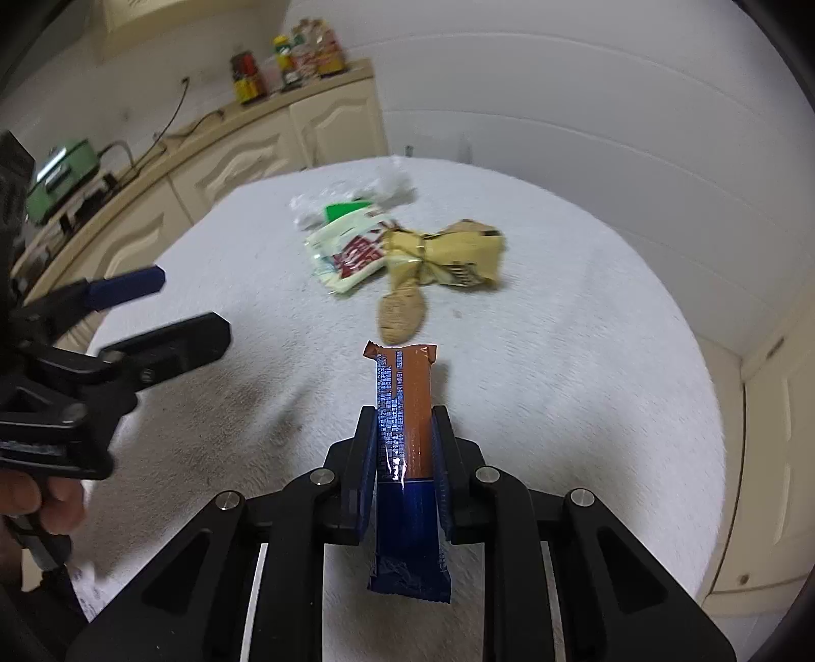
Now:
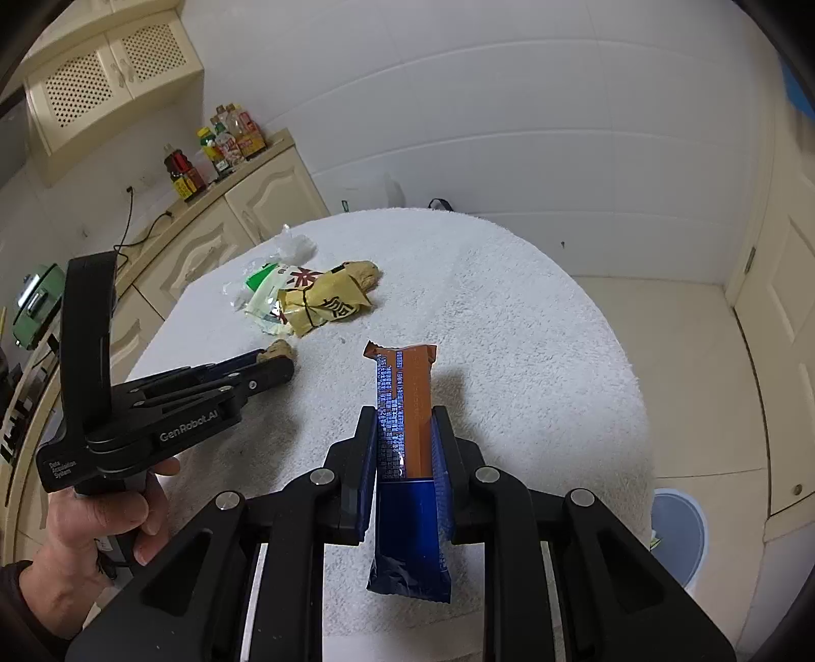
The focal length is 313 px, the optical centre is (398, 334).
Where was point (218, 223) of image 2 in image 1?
[274, 133]
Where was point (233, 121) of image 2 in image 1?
[315, 36]
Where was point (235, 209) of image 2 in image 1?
[296, 123]
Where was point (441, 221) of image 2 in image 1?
[569, 211]
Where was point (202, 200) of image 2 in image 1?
[261, 107]
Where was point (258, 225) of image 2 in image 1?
[315, 146]
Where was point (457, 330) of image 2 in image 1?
[595, 347]
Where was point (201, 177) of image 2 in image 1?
[265, 85]
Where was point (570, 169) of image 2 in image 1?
[645, 195]
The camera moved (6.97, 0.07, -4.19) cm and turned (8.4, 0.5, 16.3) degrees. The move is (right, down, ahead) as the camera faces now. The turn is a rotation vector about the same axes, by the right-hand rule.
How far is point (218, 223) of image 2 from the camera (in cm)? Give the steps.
In image 1: (274, 133)
Lens distortion: too large to triangulate
Depth by eye ≈ 83.2 cm
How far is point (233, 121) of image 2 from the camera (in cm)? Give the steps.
In image 1: (315, 36)
Lens distortion: too large to triangulate
Depth by eye ≈ 88.1 cm
